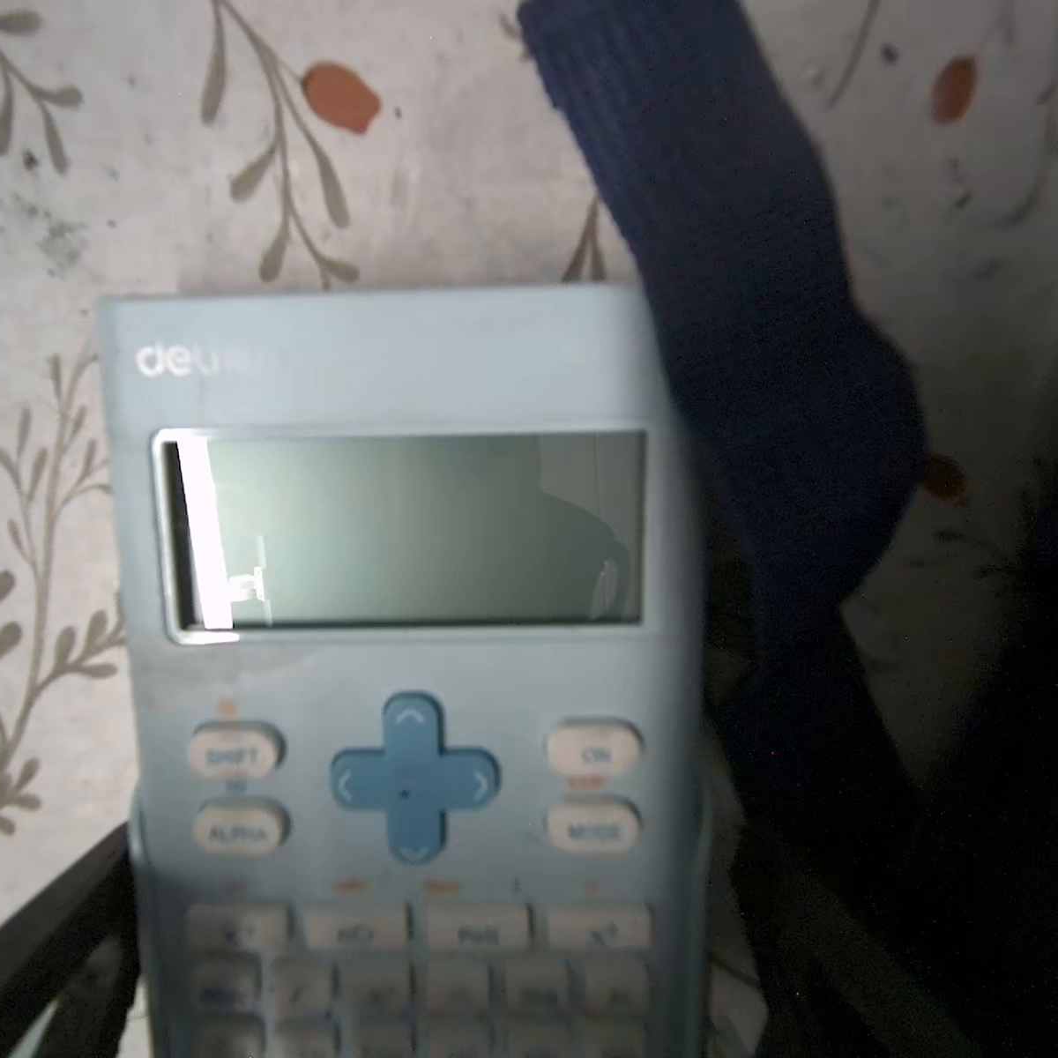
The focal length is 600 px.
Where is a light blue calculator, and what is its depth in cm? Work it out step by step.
Location: (401, 475)
Edges: (133, 685), (700, 670)
Span in the image = √((700 - 133)² + (685 - 670)²) = 567 px
Actual span ≈ 6.9 cm
Distance = focal length × actual span / span in the image = 600 × 6.9 / 567 = 7.3 cm
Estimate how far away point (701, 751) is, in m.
0.076
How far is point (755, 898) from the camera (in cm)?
9.1
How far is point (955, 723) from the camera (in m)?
0.092
